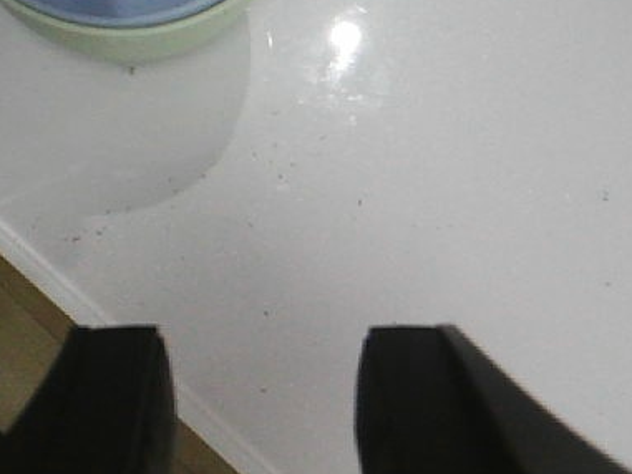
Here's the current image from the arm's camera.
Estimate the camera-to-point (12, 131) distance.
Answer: It's roughly 0.329 m from the lens.
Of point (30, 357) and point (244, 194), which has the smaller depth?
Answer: Point (244, 194) is in front.
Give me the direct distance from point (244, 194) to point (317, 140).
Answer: About 0.041 m apart.
